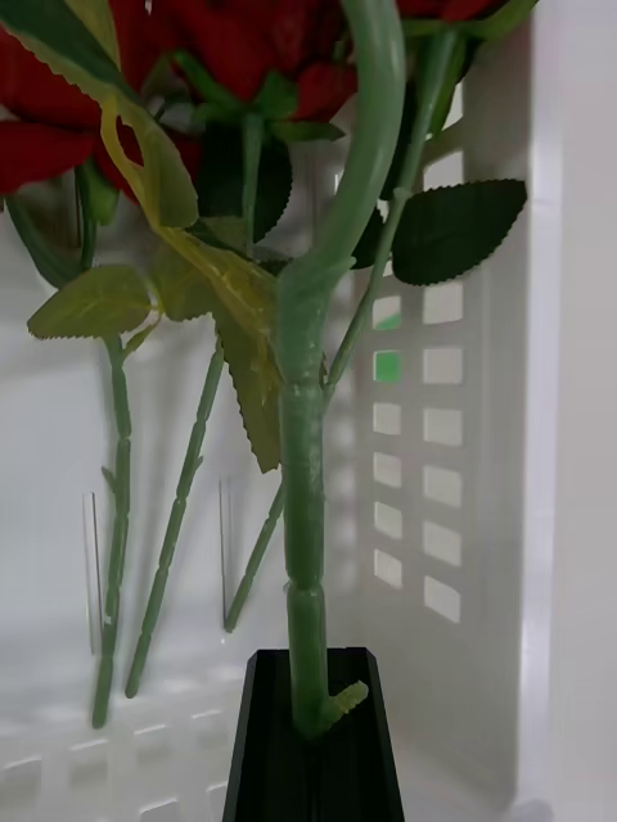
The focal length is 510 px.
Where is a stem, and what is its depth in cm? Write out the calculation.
Location: (118, 380)
Opposite edges: (107, 713), (120, 340)
Apparent size = √((120 - 107)² + (713 - 340)²) = 373 px
Real size ≈ 16.7 cm
Distance from the camera = focal length × real size / apparent size = 510 × 16.7 / 373 = 22.8 cm
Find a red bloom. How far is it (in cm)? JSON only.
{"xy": [238, 46], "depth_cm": 16.0}
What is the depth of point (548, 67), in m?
0.162
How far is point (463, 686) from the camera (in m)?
0.204
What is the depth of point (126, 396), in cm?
21.8
